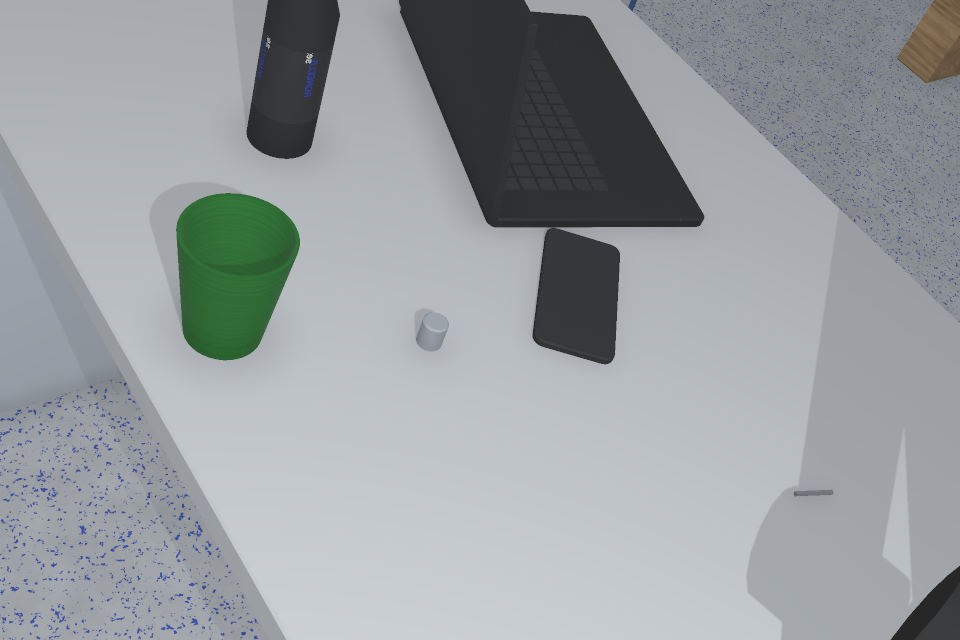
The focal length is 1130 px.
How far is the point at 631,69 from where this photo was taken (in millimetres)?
1284

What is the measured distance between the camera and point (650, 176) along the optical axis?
1.133m

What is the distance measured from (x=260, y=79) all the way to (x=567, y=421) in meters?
0.392

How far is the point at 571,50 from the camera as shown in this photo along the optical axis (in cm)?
125.2

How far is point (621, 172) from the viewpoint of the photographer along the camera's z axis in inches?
44.23

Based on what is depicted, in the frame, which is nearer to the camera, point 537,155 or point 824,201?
point 537,155

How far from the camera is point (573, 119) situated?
1.163 meters

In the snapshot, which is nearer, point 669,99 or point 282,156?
point 282,156

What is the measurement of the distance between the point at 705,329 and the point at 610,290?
0.310 ft

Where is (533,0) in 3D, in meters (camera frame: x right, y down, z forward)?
(0.063, -0.375, 1.327)

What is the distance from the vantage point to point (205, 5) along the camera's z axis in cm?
114.0

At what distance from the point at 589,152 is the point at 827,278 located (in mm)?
267

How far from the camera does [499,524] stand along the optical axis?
2.667 feet

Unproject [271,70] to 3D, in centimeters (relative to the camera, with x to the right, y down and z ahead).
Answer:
(-17.6, -21.0, 95.3)

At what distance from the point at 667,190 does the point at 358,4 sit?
39.3 cm

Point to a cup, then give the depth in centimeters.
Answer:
[234,248], 84.7 centimeters

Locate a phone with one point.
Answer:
(577, 296)

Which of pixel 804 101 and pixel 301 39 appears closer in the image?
pixel 301 39

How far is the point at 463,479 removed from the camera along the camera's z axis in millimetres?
831
